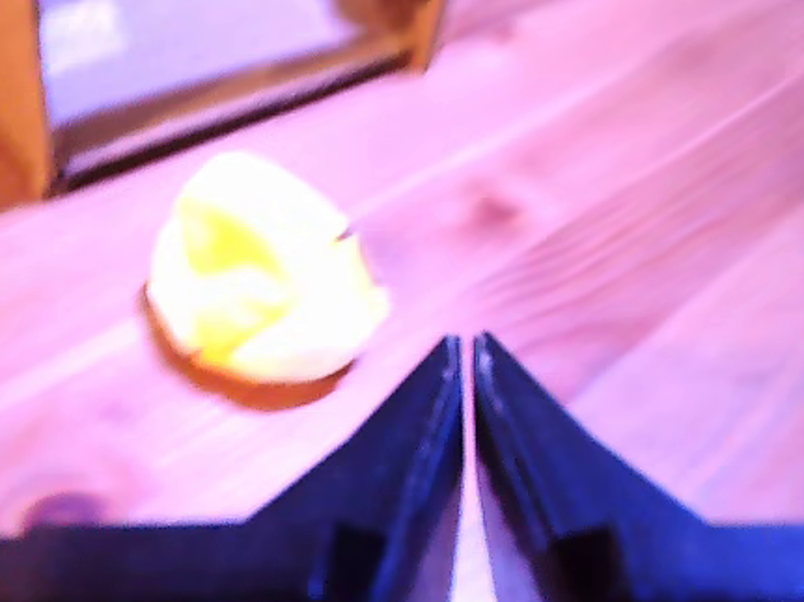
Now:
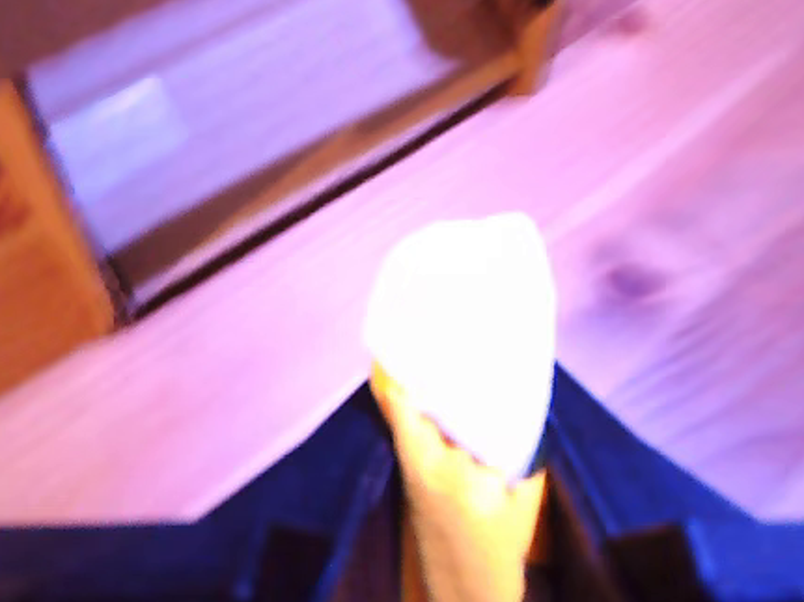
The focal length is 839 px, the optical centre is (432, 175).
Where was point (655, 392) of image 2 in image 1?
[512, 286]
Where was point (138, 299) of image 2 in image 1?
[75, 166]
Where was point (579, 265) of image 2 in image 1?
[457, 193]
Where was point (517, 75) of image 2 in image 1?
[410, 51]
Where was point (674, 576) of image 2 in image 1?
on the gripper
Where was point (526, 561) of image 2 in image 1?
moved
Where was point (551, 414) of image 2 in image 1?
on the gripper
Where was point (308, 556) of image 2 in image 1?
on the gripper
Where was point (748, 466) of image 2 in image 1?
[584, 343]
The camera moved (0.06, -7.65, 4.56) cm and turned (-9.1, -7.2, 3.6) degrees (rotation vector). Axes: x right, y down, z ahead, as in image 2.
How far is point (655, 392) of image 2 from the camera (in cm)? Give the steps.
Match in image 1: (512, 286)
Lens distortion: small
With the camera's turn undone = (512, 286) rotated by (9.1, 7.2, -3.6) degrees = (622, 144)
Parallax in y = 144 - 392 = -248 px
Pixels from centre = 144 - 175 = -31 px
Depth = (focal length * move down - pixels from centre * move ahead) / parallax = (839 * (-7.65) - (-31) * 4.56) / (-248) = (-6418.35 - (-141.36)) / (-248) = -6276.99 / (-248) = 25.3 cm
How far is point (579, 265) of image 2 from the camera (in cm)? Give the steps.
Match in image 1: (457, 193)
Lens distortion: small
With the camera's turn undone = (457, 193) rotated by (9.1, 7.2, -3.6) degrees = (561, 53)
Parallax in y = 53 - 265 = -212 px
Pixels from centre = 53 - 175 = -122 px
Depth = (focal length * move down - pixels from centre * move ahead) / parallax = (839 * (-7.65) - (-122) * 4.56) / (-212) = (-6418.35 - (-556.32)) / (-212) = -5862.03 / (-212) = 27.7 cm
